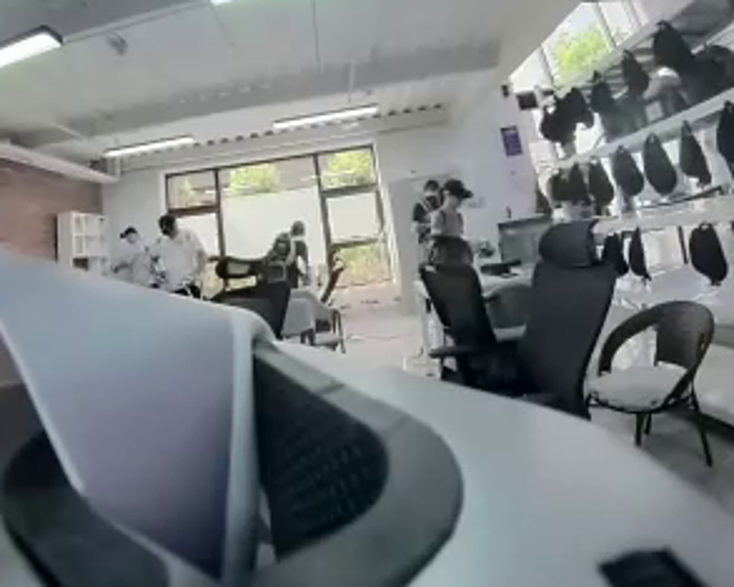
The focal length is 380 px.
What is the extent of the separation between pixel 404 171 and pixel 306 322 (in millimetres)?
3071

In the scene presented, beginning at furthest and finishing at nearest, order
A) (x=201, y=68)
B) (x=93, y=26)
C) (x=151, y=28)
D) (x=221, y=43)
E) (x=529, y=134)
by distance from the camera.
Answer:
(x=529, y=134) → (x=201, y=68) → (x=221, y=43) → (x=151, y=28) → (x=93, y=26)

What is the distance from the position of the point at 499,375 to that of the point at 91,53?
3382 mm

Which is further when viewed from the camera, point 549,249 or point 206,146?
point 206,146

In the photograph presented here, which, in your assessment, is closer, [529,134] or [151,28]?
[151,28]

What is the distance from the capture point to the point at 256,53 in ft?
8.669

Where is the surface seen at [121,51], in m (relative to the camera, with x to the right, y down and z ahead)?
(-1.841, -1.784, 2.053)

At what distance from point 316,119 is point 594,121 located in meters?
2.765

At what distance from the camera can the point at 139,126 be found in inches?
128.44

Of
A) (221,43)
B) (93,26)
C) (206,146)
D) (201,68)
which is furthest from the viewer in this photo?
(206,146)

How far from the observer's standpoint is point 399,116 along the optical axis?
482.4 centimetres

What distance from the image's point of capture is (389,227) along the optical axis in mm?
5056

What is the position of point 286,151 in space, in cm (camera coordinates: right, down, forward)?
(-100.6, -182.9, 466.1)

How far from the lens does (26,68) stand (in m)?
1.833

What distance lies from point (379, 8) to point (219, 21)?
1.251 meters

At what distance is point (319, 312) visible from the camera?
10.193ft

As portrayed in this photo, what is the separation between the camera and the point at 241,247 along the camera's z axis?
487.2cm

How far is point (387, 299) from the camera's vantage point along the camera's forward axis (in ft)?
17.238

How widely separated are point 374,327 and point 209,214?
8.384 ft

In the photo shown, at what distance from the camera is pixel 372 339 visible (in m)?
4.349

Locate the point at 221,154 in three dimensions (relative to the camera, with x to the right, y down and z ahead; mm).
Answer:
(-1882, -1781, 4490)

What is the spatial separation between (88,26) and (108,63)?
2.893 feet
